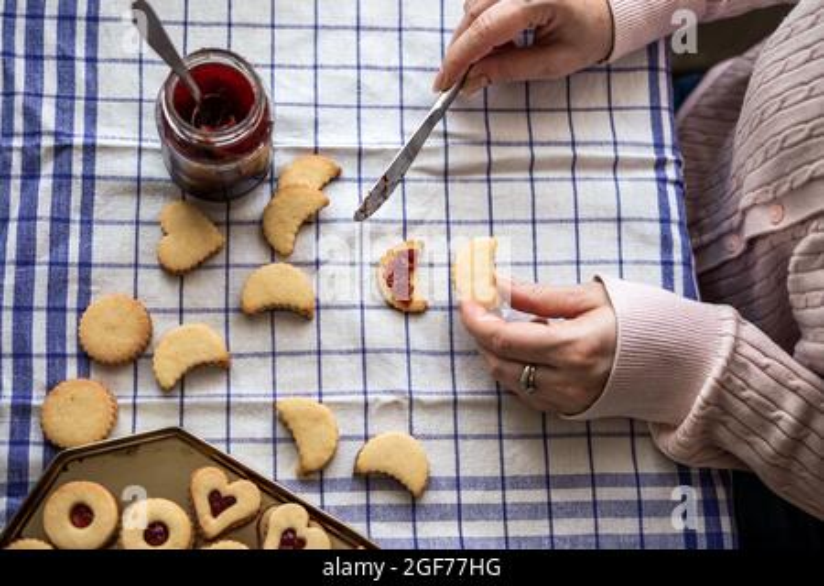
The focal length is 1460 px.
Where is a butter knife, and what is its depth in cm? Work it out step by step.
Position in the image: (407, 154)
Edge pixels: (359, 220), (464, 75)
Apparent size = sqrt((464 - 359)^2 + (220 - 75)^2) = 179 px
Physical size: about 12.5 cm
Distance = focal length * physical size / apparent size = 1460 * 12.5 / 179 = 102.0 cm
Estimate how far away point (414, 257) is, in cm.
103.4
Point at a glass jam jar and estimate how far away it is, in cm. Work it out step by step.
Position in the image: (216, 127)
Edge pixels: (213, 50), (218, 200)
Apparent size = sqrt((218 - 213)^2 + (200 - 50)^2) = 150 px
Physical size: about 10.1 cm
Distance = focal length * physical size / apparent size = 1460 * 10.1 / 150 = 98.3 cm
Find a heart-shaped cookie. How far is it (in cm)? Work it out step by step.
Position in the image: (222, 500)
Edge pixels: (191, 488), (255, 515)
Apparent size = sqrt((255 - 191)^2 + (515 - 488)^2) = 69 px
Physical size: about 4.6 cm
Distance = focal length * physical size / apparent size = 1460 * 4.6 / 69 = 97.3 cm
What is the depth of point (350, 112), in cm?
105.3
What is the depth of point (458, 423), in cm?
101.9
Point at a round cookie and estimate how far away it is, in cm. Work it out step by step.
Position in the image: (79, 517)
Edge pixels: (43, 522), (116, 510)
Apparent size = sqrt((116 - 43)^2 + (522 - 510)^2) = 74 px
Physical size: about 4.9 cm
Distance = focal length * physical size / apparent size = 1460 * 4.9 / 74 = 96.7 cm
